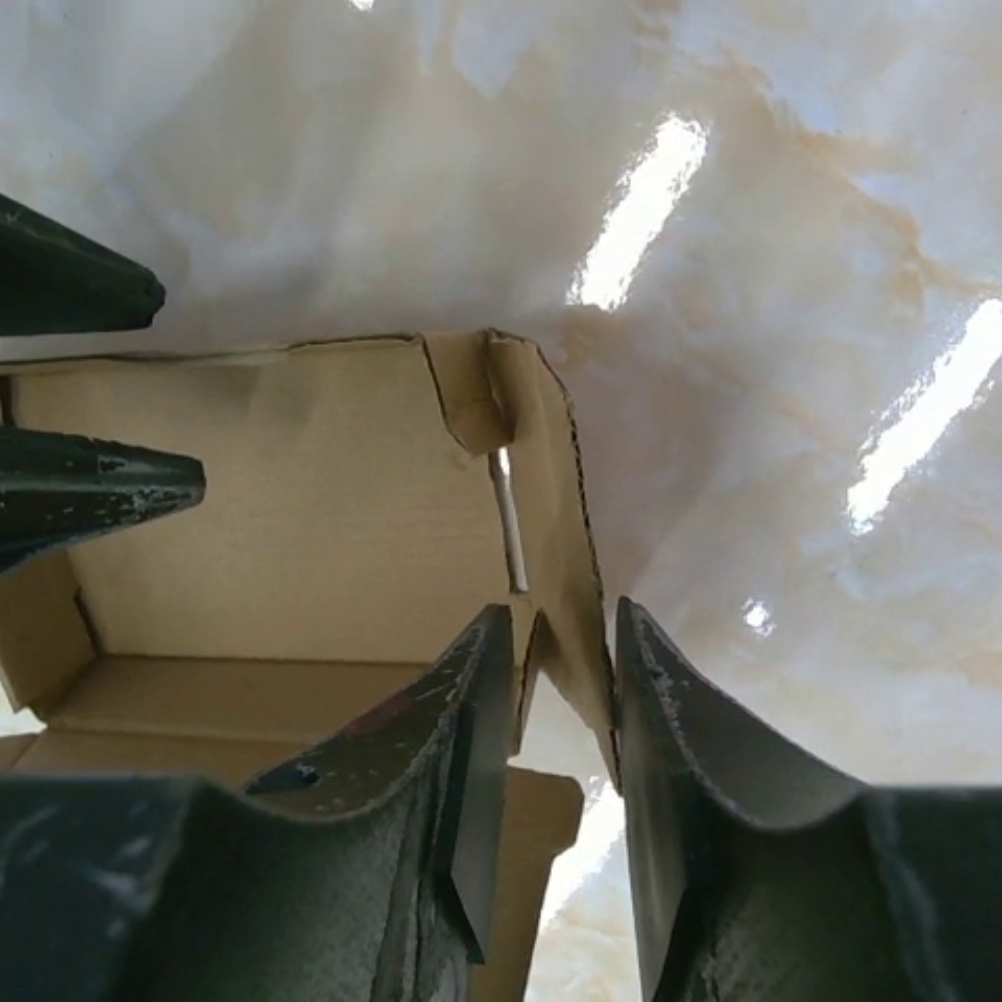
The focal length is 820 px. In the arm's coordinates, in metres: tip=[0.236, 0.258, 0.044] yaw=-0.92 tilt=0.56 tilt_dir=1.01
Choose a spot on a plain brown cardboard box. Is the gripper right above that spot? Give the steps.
Plain brown cardboard box: at (397, 491)
Going straight down, the gripper lands at: (576, 592)
Offset right in the picture ≈ -0.046 m
Offset up in the picture ≈ 0.010 m
Picture right, in the arm's axes = (cos(yaw), sin(yaw)) = (cos(-0.92), sin(-0.92)) = (0.606, -0.796)
Picture up, in the arm's axes = (-sin(yaw), cos(yaw)) = (0.796, 0.606)
Move = offset right × picture right + offset up × picture up = -0.046 × (0.606, -0.796) + 0.010 × (0.796, 0.606) = (-0.020, 0.043) m
New position = tip + move = (0.236, 0.258) + (-0.020, 0.043) = (0.216, 0.301) m
Length of the move = √((-0.020)² + 0.043²) = 0.047 m
Lined up (within 0.02 m)? 0.047 ≥ 0.02, so no
